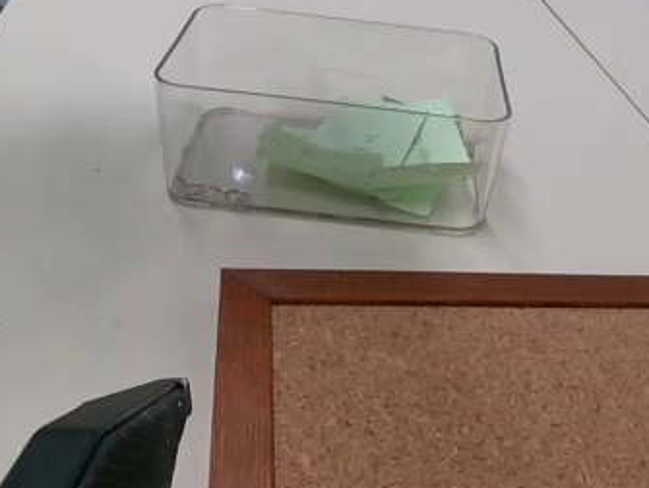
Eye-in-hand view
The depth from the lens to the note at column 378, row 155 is 34.2 centimeters.
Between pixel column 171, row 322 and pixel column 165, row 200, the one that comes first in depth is pixel column 171, row 322.
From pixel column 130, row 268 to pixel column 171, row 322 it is 3.8 centimeters.
